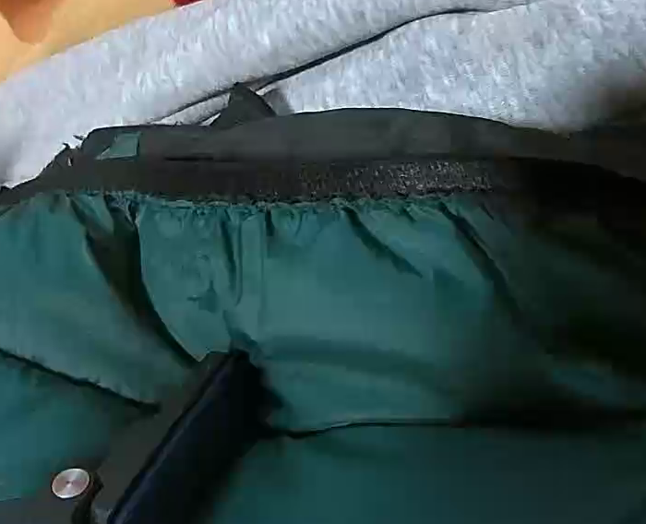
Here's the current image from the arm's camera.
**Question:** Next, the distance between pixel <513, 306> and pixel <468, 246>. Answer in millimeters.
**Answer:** 13

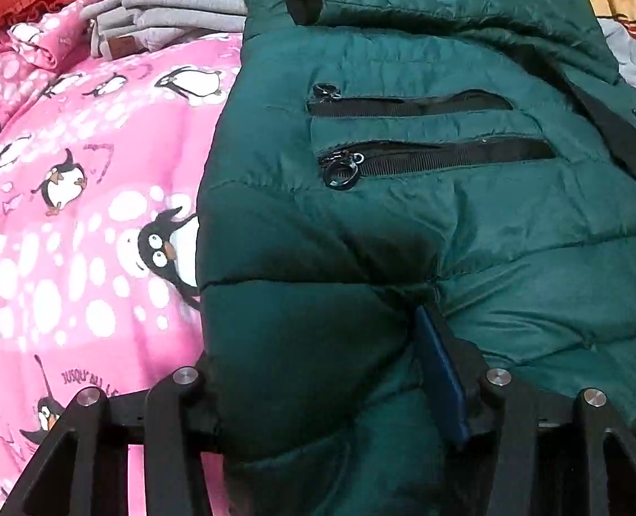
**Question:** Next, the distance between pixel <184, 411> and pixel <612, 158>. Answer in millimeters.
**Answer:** 205

